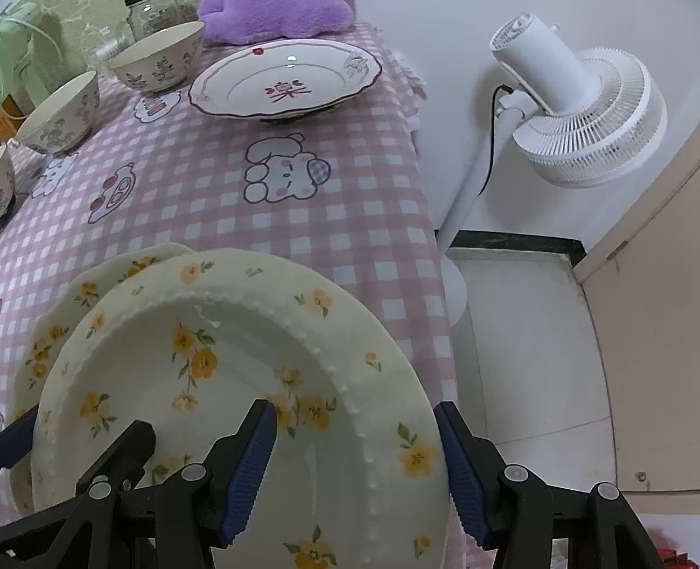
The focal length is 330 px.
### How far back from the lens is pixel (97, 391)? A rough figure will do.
12 centimeters

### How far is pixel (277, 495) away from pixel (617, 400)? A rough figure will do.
117 centimeters

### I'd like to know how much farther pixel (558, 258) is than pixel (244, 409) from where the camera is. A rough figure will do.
95 centimeters

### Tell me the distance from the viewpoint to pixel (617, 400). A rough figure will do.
78 centimeters

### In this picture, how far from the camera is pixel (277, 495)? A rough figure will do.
11 centimeters

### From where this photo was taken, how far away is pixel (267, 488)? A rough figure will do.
11 centimeters

